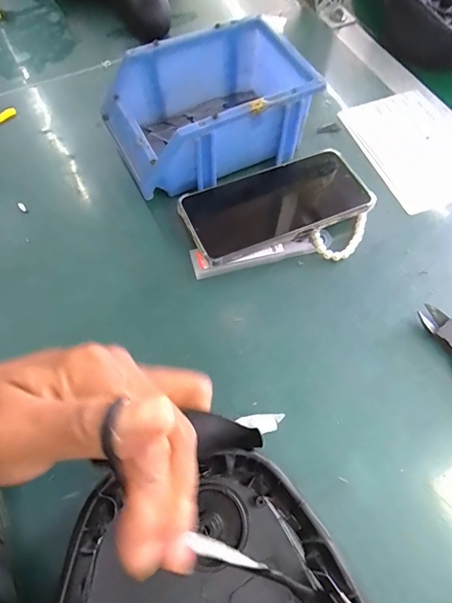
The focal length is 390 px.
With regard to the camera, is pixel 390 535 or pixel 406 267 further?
pixel 406 267

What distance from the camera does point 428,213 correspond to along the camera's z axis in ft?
1.217

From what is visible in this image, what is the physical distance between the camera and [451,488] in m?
0.265

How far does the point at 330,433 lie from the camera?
0.283 meters

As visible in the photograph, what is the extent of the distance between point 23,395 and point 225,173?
0.298m

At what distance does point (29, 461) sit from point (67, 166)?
0.355 m

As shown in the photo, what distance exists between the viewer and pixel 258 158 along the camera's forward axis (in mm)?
387

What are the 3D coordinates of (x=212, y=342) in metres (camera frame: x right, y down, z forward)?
(-0.011, 0.033, 0.314)

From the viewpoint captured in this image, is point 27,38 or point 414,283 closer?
point 414,283

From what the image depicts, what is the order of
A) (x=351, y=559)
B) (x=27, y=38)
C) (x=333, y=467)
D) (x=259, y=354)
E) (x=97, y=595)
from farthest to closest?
1. (x=27, y=38)
2. (x=259, y=354)
3. (x=333, y=467)
4. (x=351, y=559)
5. (x=97, y=595)

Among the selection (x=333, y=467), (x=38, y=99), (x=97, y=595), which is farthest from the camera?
(x=38, y=99)

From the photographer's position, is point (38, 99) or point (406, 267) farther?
point (38, 99)

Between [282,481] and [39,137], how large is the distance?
41.3 cm

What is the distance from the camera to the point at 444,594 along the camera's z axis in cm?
23.3

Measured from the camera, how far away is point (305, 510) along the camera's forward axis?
0.717 ft

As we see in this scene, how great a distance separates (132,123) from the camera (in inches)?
14.14

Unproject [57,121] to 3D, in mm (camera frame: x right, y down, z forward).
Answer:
(-183, -195, 422)

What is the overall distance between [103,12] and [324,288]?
507 mm

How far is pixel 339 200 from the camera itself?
1.132 ft

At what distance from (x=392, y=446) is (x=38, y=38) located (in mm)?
620

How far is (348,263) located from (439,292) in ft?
0.259

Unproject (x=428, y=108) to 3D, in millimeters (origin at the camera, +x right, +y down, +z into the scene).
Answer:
(228, -216, 437)

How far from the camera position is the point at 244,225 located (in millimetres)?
443
